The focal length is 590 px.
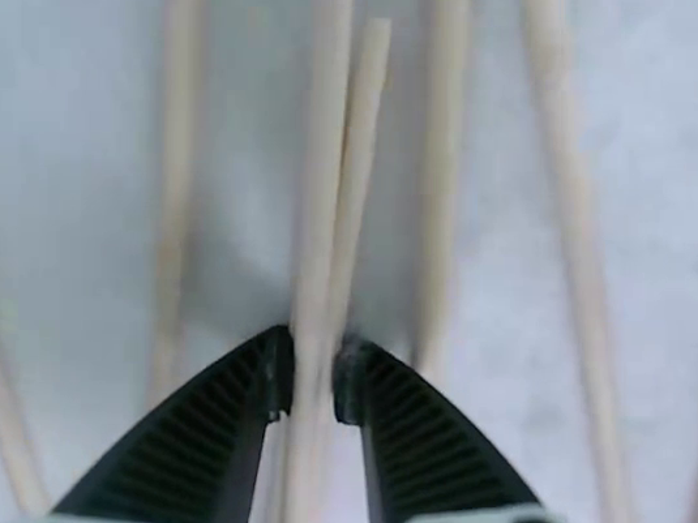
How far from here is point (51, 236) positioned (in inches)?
5.00

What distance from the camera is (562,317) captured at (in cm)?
13.4

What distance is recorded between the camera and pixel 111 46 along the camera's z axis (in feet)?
0.369

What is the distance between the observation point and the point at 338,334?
0.436ft

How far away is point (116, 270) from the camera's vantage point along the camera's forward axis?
0.428ft

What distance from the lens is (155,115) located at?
4.62 inches

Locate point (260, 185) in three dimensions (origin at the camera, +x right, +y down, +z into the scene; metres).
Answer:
(-0.019, -0.016, 0.124)

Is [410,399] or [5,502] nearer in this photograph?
[410,399]

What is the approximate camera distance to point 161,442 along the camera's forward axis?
0.308ft

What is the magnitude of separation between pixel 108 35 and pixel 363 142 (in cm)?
5.3

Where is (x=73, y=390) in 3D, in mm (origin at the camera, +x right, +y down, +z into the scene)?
(-68, 32, 143)

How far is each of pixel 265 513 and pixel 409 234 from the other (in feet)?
0.269

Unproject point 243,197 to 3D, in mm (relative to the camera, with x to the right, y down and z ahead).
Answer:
(-22, -14, 125)

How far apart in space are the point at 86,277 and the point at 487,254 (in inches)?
3.49

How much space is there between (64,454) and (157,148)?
87 mm

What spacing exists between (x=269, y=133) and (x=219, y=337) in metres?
0.050

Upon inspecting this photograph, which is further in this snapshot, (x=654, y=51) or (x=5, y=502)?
(x=5, y=502)

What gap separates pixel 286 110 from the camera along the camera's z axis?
0.118 meters

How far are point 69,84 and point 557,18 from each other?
9.3cm

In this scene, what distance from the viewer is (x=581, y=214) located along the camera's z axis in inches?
4.90
